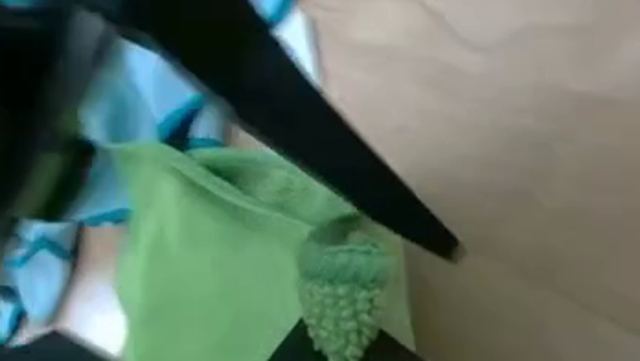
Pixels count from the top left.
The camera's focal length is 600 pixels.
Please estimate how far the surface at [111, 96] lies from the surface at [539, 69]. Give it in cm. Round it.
23cm

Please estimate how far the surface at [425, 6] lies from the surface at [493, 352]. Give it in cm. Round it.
11cm

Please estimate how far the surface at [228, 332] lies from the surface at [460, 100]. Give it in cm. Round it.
13cm

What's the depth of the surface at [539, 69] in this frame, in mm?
165mm

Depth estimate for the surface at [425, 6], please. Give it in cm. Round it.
20cm

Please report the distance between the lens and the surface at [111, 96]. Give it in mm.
321mm

